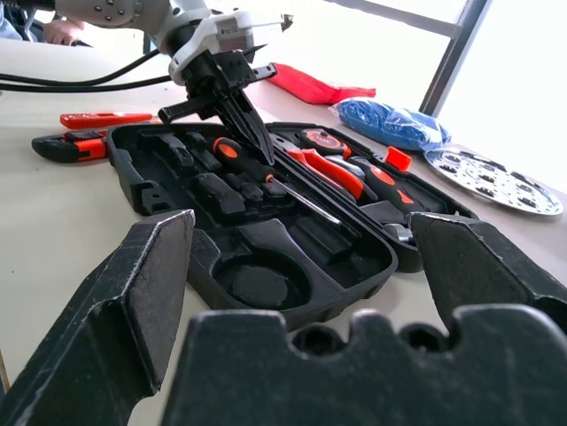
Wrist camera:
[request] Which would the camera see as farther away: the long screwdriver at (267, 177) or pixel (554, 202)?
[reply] Pixel (554, 202)
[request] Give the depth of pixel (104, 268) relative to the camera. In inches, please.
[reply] 2.5 inches
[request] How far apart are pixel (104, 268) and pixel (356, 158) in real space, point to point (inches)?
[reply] 14.5 inches
